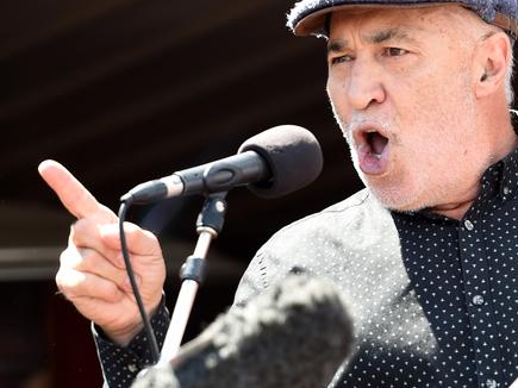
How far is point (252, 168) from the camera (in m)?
4.770
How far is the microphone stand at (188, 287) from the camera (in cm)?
447.3
